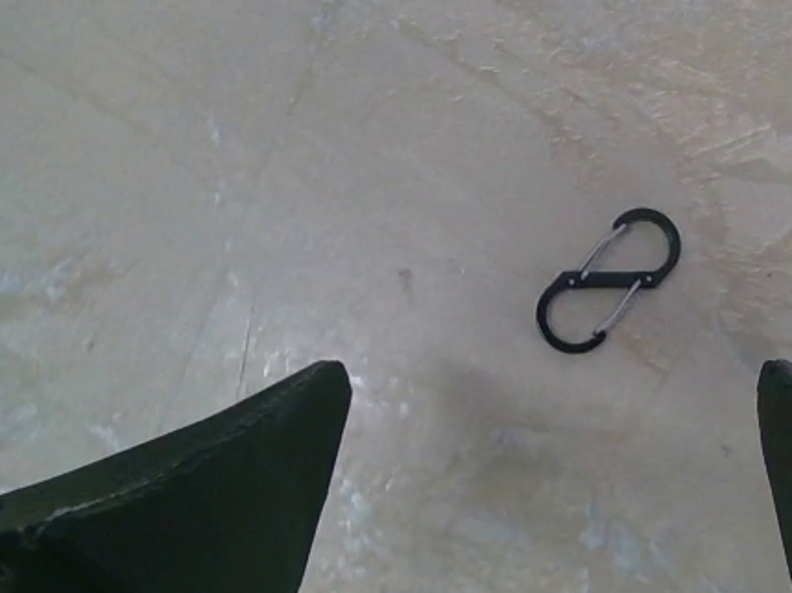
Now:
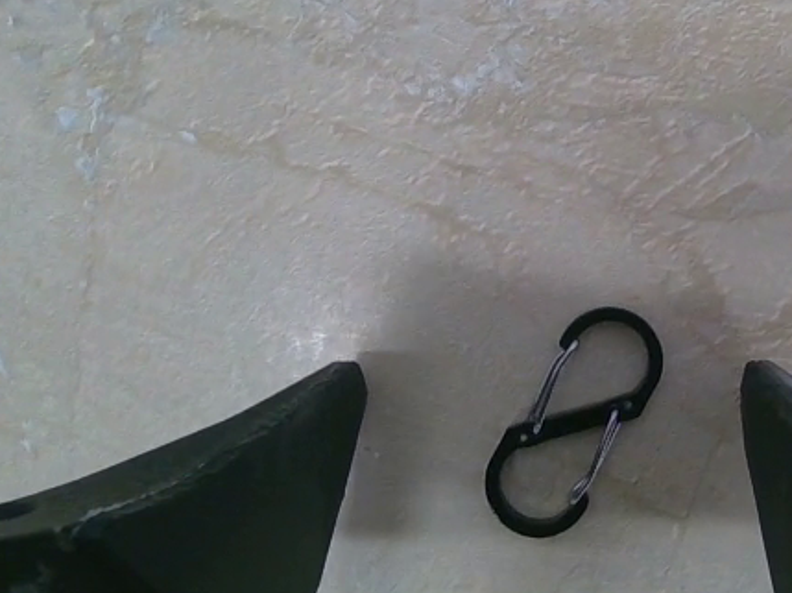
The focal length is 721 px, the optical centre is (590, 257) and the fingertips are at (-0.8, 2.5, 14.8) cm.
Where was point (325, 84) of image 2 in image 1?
[497, 16]
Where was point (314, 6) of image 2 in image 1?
out of view
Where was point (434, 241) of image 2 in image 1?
[543, 137]
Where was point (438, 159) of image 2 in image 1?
[559, 86]
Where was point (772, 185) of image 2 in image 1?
[777, 165]
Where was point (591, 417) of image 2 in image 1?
[621, 280]
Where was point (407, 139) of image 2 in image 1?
[542, 67]
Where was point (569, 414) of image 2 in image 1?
[607, 274]
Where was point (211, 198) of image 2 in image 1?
[398, 67]
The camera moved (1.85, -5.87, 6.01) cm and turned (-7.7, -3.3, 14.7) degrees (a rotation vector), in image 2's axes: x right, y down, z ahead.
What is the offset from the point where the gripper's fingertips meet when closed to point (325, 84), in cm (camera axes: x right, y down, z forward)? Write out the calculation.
Same point in image 1: (497, 16)
Lens distortion: small
With the camera's turn undone = (497, 16) rotated by (7.7, 3.3, -14.7) degrees = (461, -65)
Shift in y = -65 - 84 = -149 px
Pixels from centre = -65 - 257 = -322 px
Depth = (focal length * move down - pixels from centre * move ahead) / shift = (721 * (-5.87) - (-322) * 6.01) / (-149) = (-4232.27 - (-1935.22)) / (-149) = -2297.05 / (-149) = 15.4 cm
Right of the camera = (x - centre x) * depth / focal length = (325 - 590) * 15.4 / 721 = -5.7 cm
Down from the camera = (y - centre y) * depth / focal length = (84 - 257) * 15.4 / 721 = -3.7 cm
Offset = (right, down, depth) - fingertips = (-5.7, -3.7, 15.4) - (-0.8, 2.5, 14.8) = (-4.9, -6.2, 0.6) cm
Between the fingers? no
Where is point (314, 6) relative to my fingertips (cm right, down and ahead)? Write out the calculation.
Same point in image 1: out of view, so can't triangulate
Depth by eye ≈ 15.5 cm
Right of the camera = (x - centre x) * depth / focal length = (314 - 590) * 15.5 / 721 = -5.9 cm
Down from the camera = (y - centre y) * depth / focal length = (6 - 257) * 15.5 / 721 = -5.4 cm
Offset = (right, down, depth) - fingertips = (-5.9, -5.4, 15.5) - (-0.8, 2.5, 14.8) = (-5.1, -7.9, 0.7) cm
Between the fingers? no
